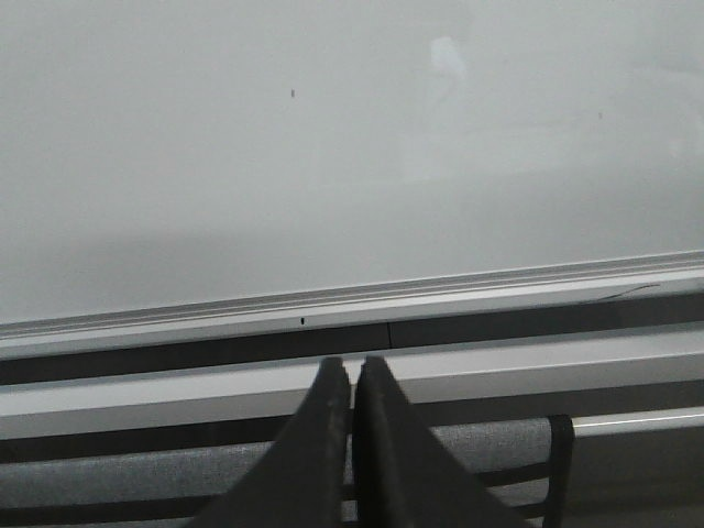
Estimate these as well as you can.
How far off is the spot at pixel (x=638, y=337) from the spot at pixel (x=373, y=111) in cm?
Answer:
16.4 centimeters
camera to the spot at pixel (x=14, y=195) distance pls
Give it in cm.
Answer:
19.7 centimeters
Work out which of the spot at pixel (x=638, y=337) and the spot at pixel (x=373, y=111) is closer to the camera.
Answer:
the spot at pixel (x=373, y=111)
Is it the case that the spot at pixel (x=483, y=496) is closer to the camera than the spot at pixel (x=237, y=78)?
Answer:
yep
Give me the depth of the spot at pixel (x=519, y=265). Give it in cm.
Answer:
22.0 centimeters
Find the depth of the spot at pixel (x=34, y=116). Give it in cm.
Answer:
18.0 centimeters
